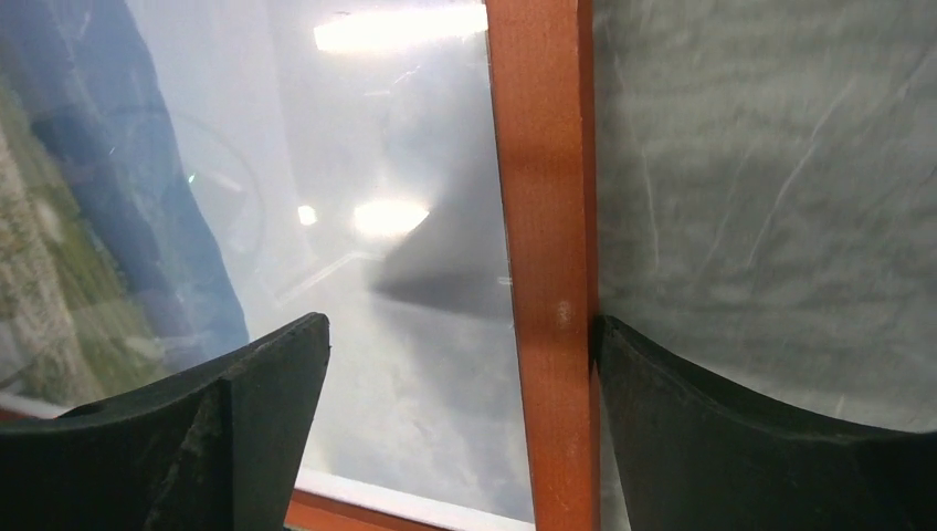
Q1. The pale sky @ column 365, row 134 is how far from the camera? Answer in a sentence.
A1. As far as I can tell, the pale sky @ column 365, row 134 is 15.2 cm from the camera.

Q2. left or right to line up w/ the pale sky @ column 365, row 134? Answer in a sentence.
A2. The lateral correction needed for the pale sky @ column 365, row 134 is to the left.

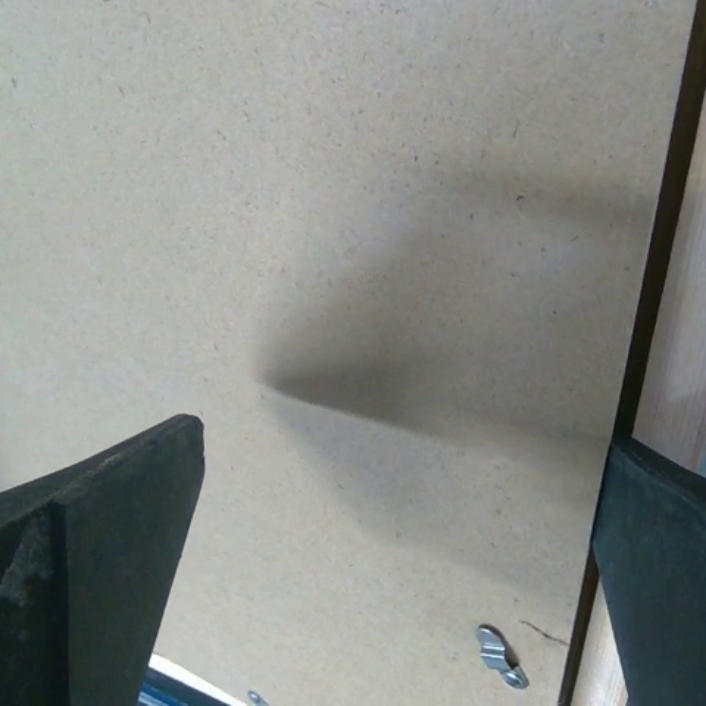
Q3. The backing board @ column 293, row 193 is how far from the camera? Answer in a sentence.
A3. As far as I can tell, the backing board @ column 293, row 193 is 14.1 cm from the camera.

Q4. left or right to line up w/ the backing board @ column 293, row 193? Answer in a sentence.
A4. The lateral correction needed for the backing board @ column 293, row 193 is to the left.

